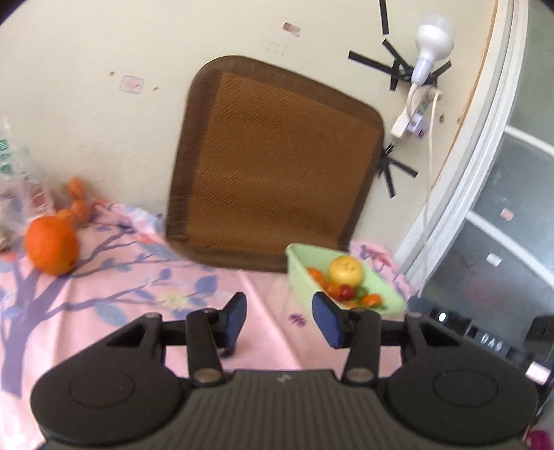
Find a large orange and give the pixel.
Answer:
[52,244]

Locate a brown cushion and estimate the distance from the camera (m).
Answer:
[277, 163], 0.424 m

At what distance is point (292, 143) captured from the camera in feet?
1.362

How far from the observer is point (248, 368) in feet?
0.751

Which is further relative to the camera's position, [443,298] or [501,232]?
[443,298]

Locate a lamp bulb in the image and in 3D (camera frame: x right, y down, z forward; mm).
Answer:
(433, 42), at (269, -352, 301)

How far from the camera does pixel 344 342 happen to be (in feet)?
0.338

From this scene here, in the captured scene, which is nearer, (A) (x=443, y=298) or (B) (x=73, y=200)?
(B) (x=73, y=200)

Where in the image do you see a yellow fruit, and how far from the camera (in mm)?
(346, 271), 427 mm

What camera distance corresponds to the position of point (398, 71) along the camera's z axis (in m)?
0.415

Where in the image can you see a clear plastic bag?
(17, 180)

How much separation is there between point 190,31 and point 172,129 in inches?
6.25

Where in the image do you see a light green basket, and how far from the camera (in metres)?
(300, 273), 0.359 metres

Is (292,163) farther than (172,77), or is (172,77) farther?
(292,163)

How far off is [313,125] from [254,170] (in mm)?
127

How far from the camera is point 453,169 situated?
595mm

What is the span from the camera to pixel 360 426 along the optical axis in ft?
0.135

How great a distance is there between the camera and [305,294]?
1.154ft

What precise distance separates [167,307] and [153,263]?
3.37 inches

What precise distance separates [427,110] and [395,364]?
56.1 cm

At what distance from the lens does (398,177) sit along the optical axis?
0.575 m

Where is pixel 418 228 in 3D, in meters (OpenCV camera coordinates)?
(0.395, -0.028, 0.682)

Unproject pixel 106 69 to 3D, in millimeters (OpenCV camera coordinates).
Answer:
(-255, -243, 245)
